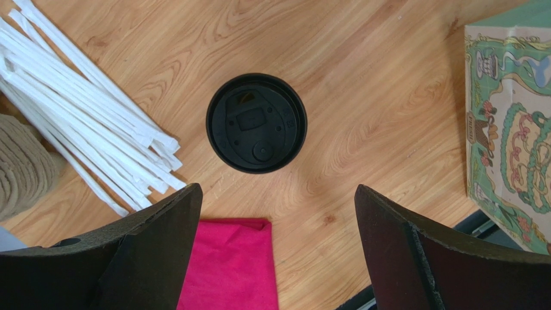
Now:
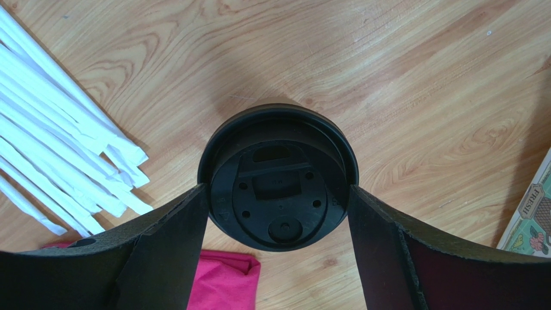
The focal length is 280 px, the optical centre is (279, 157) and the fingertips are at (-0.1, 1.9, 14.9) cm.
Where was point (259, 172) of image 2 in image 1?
[239, 111]
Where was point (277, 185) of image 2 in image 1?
[251, 120]
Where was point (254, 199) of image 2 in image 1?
[239, 131]
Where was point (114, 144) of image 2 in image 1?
[157, 138]
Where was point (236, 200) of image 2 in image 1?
[229, 133]
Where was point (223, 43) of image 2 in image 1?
[220, 59]
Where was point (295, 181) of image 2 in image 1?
[262, 116]
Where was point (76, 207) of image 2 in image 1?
[135, 191]
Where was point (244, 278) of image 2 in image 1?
[259, 234]
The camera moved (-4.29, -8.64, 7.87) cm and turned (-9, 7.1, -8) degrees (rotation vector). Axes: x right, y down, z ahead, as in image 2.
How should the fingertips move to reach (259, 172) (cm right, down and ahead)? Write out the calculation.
In image 1: (239, 111)
Lens distortion: small
With the camera's turn undone = (239, 111) rotated by (9, -7.1, 8) degrees = (211, 54)
Disparity in y = 54 - 172 = -118 px
Pixels from centre = 54 - 157 = -103 px
Depth = (focal length * move down - pixels from centre * move ahead) / disparity = (280 * (-8.64) - (-103) * 7.87) / (-118) = (-2419.2 - (-810.61)) / (-118) = -1608.59 / (-118) = 13.6 cm
Right of the camera = (x - centre x) * depth / focal length = (259 - 279) * 13.6 / 280 = -1.0 cm
Down from the camera = (y - centre y) * depth / focal length = (172 - 157) * 13.6 / 280 = 0.7 cm
From the fingertips = (right, down, depth) - fingertips = (-1.0, 0.7, 13.6) - (-0.1, 1.9, 14.9) = (-0.9, -1.2, -1.3) cm
Between the fingers? maybe
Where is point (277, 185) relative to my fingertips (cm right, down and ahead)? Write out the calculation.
In image 1: (251, 120)
Lens distortion: small
With the camera's turn undone = (251, 120) rotated by (9, -7.1, 8) degrees = (223, 66)
Disparity in y = 66 - 185 = -119 px
Pixels from centre = 66 - 157 = -91 px
Depth = (focal length * move down - pixels from centre * move ahead) / disparity = (280 * (-8.64) - (-91) * 7.87) / (-119) = (-2419.2 - (-716.17)) / (-119) = -1703.03 / (-119) = 14.3 cm
Right of the camera = (x - centre x) * depth / focal length = (277 - 279) * 14.3 / 280 = -0.1 cm
Down from the camera = (y - centre y) * depth / focal length = (185 - 157) * 14.3 / 280 = 1.4 cm
From the fingertips = (right, down, depth) - fingertips = (-0.1, 1.4, 14.3) - (-0.1, 1.9, 14.9) = (0.0, -0.5, -0.6) cm
Between the fingers? yes
